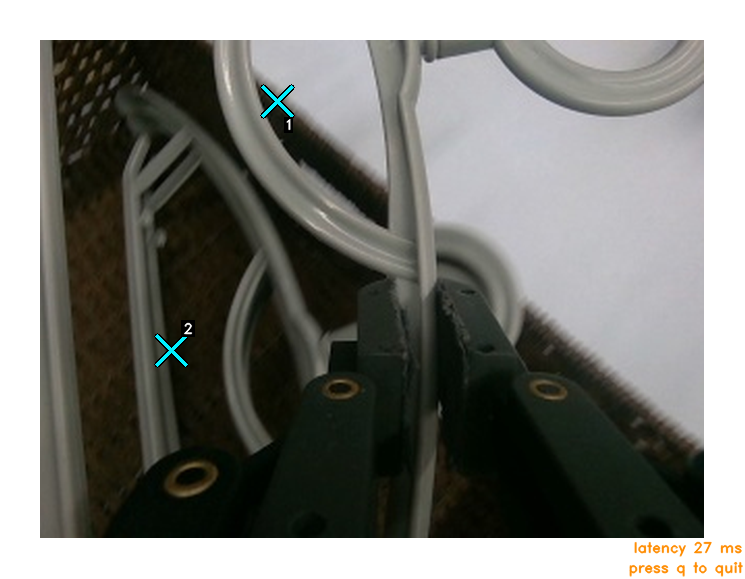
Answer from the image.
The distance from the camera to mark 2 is 0.270 meters.
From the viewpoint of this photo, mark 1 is 0.202 meters away.
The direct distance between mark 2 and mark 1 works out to 0.159 meters.
